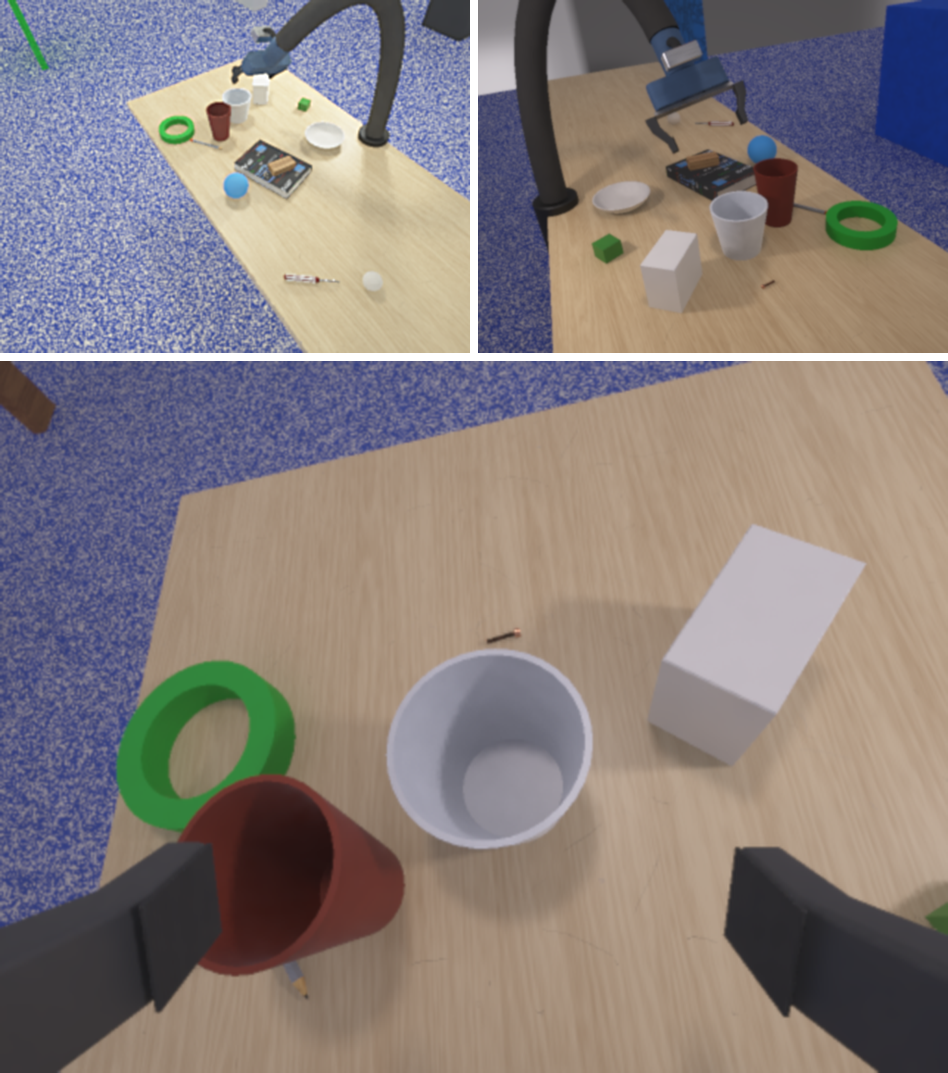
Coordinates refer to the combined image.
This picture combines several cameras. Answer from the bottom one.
If you measured from the camera, would the spot at pixel [188, 378] or the box at [749, 641] be closer? -> The box at [749, 641] is closer.
distance the spot at pixel [665, 819] and the cup at [490, 749] -> Straight line: 103 millimetres.
Need depth of the cup at [490, 749] from the camera. -> Estimated at 304 millimetres.
The spot at pixel [572, 1035] — depth? -> About 247 millimetres from the camera.
The spot at pixel [599, 770] is how far from the camera? -> 290 millimetres or so.
Distance of the spot at pixel [560, 447] from camera < 280 millimetres? -> No.
Looking at this photo, what's the depth of the spot at pixel [495, 609]? -> The spot at pixel [495, 609] sits about 343 millimetres away.
Which of these is closer to the viewer: the spot at pixel [751, 405] or the spot at pixel [665, 819]? -> Closer: the spot at pixel [665, 819]
